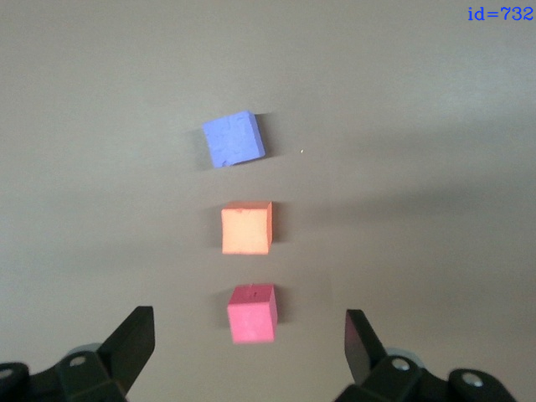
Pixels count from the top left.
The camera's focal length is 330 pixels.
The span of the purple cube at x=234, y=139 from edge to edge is 68 millimeters.
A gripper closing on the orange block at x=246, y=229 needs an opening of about 67 millimeters.
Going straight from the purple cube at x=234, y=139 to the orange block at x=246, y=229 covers 117 millimeters.
